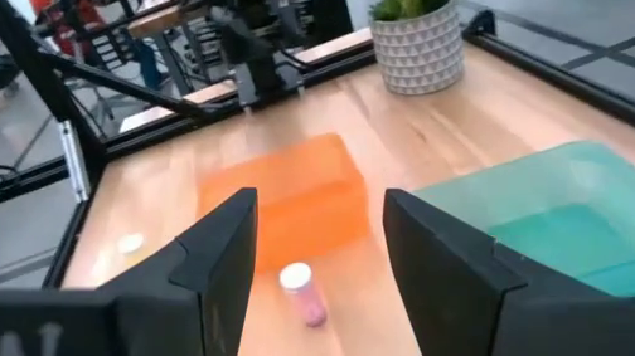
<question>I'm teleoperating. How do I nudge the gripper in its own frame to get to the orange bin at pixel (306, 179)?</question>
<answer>1.7 cm to the right, 17.6 cm down, 38.2 cm forward.</answer>
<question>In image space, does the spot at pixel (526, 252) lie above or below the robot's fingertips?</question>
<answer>Below.</answer>
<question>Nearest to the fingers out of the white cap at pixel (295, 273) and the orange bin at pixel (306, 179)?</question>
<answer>The white cap.</answer>
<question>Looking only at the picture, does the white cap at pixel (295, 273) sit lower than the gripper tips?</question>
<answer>Yes.</answer>
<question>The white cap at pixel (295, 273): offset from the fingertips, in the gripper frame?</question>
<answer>0.2 cm to the left, 17.8 cm down, 19.7 cm forward.</answer>
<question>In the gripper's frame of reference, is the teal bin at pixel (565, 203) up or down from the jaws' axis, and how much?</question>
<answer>14.2 cm down.</answer>
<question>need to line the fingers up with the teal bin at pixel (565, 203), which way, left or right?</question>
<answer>Right.</answer>
